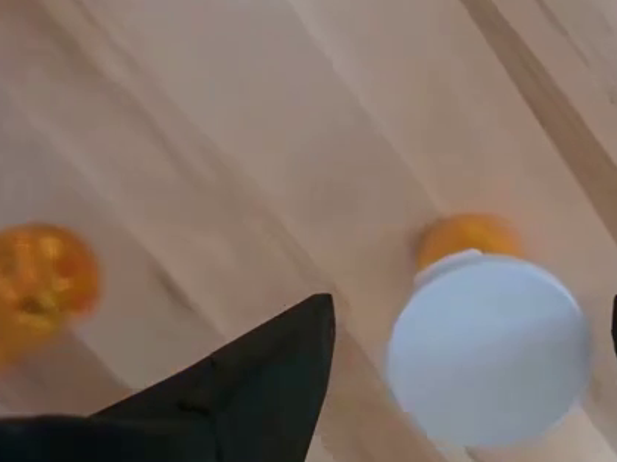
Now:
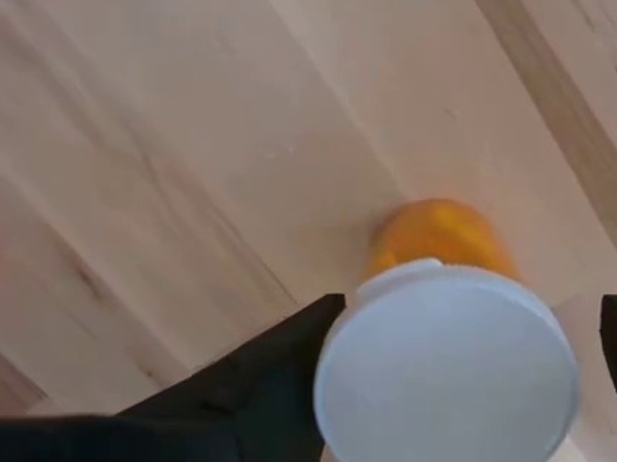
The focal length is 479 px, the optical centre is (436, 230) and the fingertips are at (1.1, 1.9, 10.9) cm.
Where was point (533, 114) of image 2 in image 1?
[543, 137]
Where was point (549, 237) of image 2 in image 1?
[564, 242]
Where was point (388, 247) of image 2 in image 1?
[427, 257]
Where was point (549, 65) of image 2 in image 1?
[554, 97]
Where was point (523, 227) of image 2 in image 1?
[541, 234]
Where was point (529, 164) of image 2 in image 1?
[543, 179]
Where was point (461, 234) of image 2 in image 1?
[491, 242]
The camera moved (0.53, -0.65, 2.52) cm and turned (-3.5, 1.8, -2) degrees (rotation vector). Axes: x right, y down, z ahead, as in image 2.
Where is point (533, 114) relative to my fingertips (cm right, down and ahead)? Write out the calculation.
In image 1: (543, 137)
Lens distortion: small
Without the rotation = (543, 137) rotated by (3.5, -1.8, 2) degrees = (532, 111)
Parallax in y = 111 − 114 = -3 px, too small to triangulate
Depth by eye ≈ 12.9 cm
Right of the camera = (x − centre x) × depth / focal length = (533 − 436) × 12.9 / 479 = 2.6 cm
Down from the camera = (y − centre y) × depth / focal length = (114 − 230) × 12.9 / 479 = -3.1 cm
From the fingertips = (right, down, depth) − fingertips = (2.6, -3.1, 12.9) − (1.1, 1.9, 10.9) = (1.5, -5.0, 2.0) cm
Would the fingertips close on that exact spot? no
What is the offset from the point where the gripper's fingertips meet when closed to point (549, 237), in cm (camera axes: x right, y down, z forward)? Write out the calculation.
In image 1: (564, 242)
Lens distortion: small
Without the rotation = (564, 242) rotated by (3.5, -1.8, 2) degrees = (548, 217)
Parallax in y = 217 − 237 = -20 px
Pixels from centre = 217 − 230 = -13 px
Depth = (focal length × move down − pixels from centre × move ahead) / parallax = (479 × (-0.65) − (-13) × 2.52) / (-20) = (-311.35 − (-32.76)) / (-20) = -278.59 / (-20) = 13.9 cm
Right of the camera = (x − centre x) × depth / focal length = (549 − 436) × 13.9 / 479 = 3.3 cm
Down from the camera = (y − centre y) × depth / focal length = (237 − 230) × 13.9 / 479 = 0.2 cm
From the fingertips = (right, down, depth) − fingertips = (3.3, 0.2, 13.9) − (1.1, 1.9, 10.9) = (2.2, -1.7, 3.0) cm
Would the fingertips close on that exact spot? no
